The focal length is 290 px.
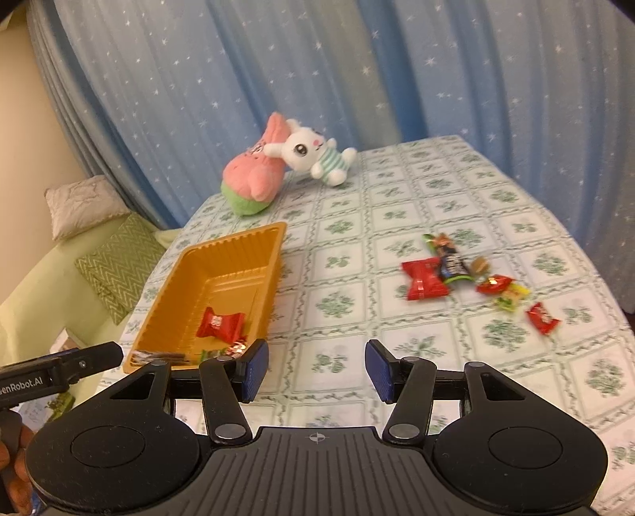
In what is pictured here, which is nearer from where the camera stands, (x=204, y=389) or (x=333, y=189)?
(x=204, y=389)

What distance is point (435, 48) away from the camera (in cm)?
57.5

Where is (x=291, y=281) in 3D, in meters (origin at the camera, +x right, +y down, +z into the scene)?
(-0.040, 0.010, 0.463)

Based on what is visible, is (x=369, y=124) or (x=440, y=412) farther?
(x=369, y=124)

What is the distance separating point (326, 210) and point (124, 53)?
1.166 meters

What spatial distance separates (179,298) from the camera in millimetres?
469

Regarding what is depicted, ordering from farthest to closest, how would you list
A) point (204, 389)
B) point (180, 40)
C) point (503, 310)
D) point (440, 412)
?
1. point (180, 40)
2. point (503, 310)
3. point (440, 412)
4. point (204, 389)

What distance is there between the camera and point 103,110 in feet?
3.397

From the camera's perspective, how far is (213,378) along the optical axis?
3.15 inches

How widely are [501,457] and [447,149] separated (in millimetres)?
754

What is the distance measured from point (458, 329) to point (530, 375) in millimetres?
100

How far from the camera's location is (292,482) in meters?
0.043

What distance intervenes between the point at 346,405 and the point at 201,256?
0.380 m

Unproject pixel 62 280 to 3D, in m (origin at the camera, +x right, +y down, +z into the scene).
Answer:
(-1.178, 0.026, 0.995)

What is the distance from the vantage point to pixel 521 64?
503 millimetres

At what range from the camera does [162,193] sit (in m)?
1.335

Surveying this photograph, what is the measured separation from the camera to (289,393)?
317 mm

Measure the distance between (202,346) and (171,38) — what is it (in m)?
1.059

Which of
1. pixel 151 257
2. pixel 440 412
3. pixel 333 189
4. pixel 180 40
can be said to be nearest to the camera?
pixel 440 412

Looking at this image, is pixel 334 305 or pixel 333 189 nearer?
pixel 334 305

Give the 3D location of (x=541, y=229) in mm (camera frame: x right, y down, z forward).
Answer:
(345, -69, 357)

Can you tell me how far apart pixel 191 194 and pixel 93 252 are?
0.562 metres

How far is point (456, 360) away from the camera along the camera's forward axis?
277 mm
